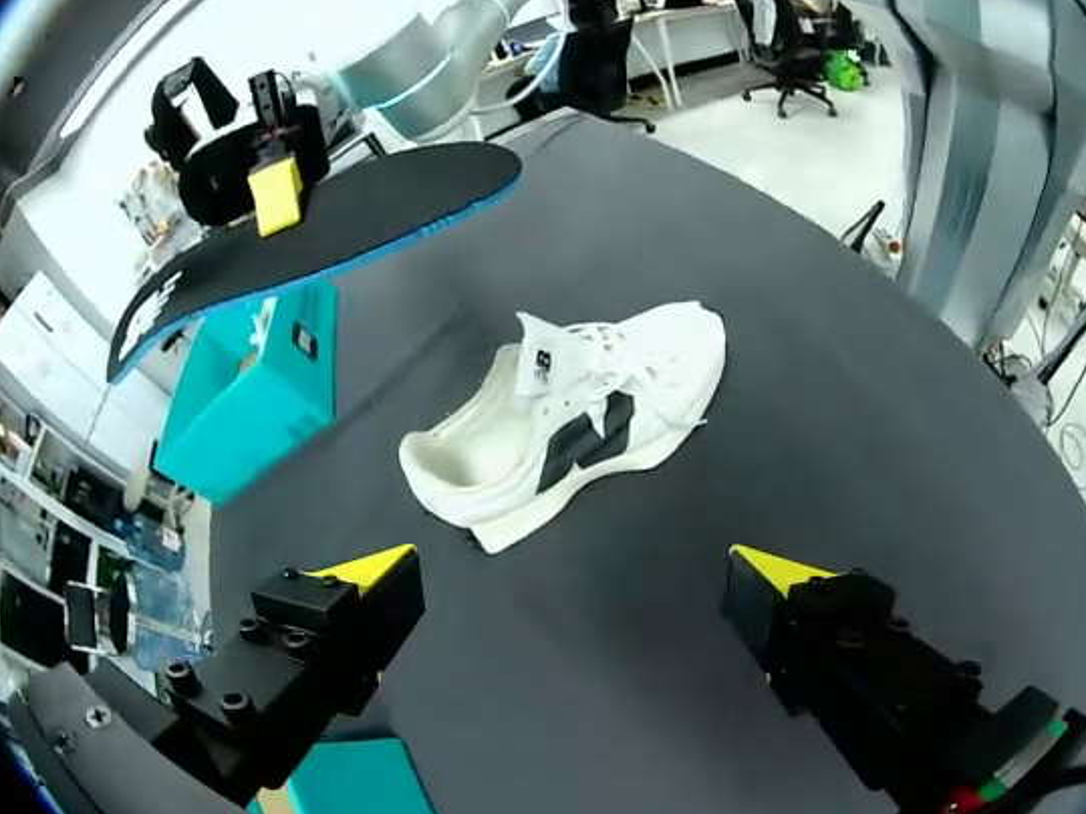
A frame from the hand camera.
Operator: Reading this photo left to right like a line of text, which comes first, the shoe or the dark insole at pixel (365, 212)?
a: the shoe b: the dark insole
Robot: b
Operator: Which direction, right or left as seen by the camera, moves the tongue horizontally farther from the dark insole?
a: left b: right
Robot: b
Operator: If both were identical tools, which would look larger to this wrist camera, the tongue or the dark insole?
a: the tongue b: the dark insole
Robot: b
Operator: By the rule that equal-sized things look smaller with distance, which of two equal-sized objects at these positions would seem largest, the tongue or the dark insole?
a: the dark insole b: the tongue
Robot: a
